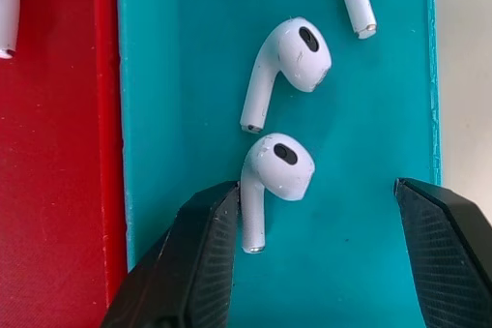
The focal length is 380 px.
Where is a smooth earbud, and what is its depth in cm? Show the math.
Position in the image: (278, 165)
Edges: (245, 251), (290, 137)
Apparent span = √((290 − 245)² + (251 − 137)²) = 123 px
Real span ≈ 3.4 cm
Distance = focal length × real span / apparent span = 380 × 3.4 / 123 = 10.5 cm
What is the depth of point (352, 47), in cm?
11.0
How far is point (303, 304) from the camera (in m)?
0.110
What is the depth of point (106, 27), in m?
0.079
